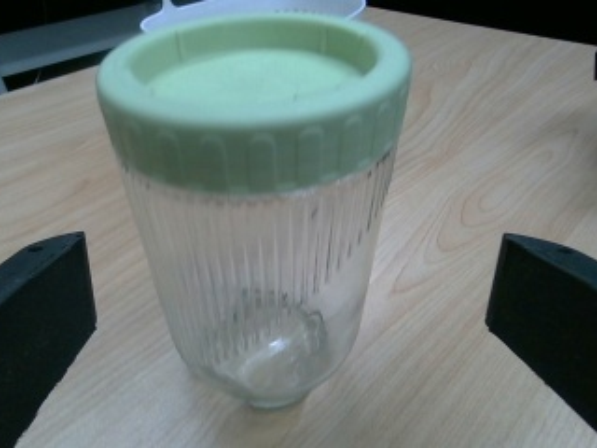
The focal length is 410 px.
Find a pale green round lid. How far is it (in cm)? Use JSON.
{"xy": [202, 126], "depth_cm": 7.6}
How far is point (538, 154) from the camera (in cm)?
30.9
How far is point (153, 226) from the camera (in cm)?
10.2
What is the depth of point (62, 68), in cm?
203.6
